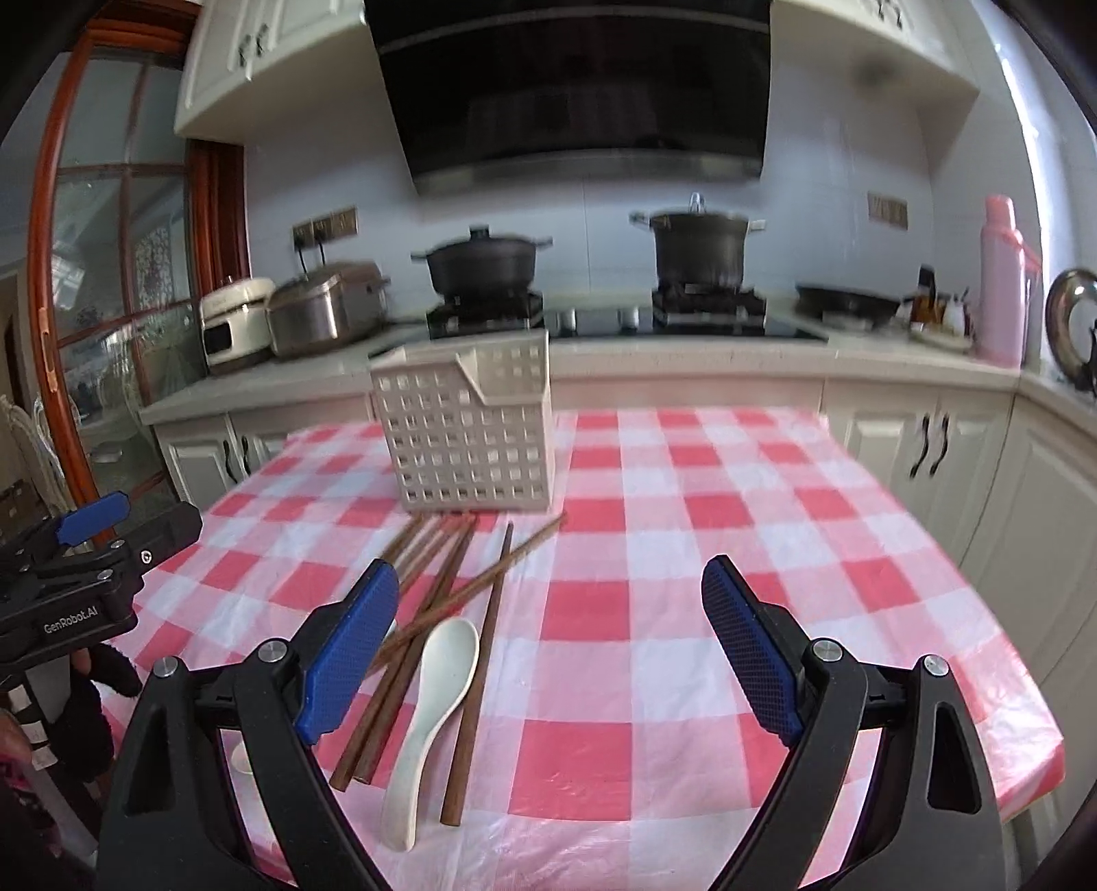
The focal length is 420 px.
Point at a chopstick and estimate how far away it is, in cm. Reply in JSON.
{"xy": [470, 719], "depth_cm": 19.1}
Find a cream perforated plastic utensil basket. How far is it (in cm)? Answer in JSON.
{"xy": [463, 406], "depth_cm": 34.0}
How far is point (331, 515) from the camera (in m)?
0.401
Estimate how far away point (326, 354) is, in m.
0.845
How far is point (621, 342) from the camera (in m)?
0.606
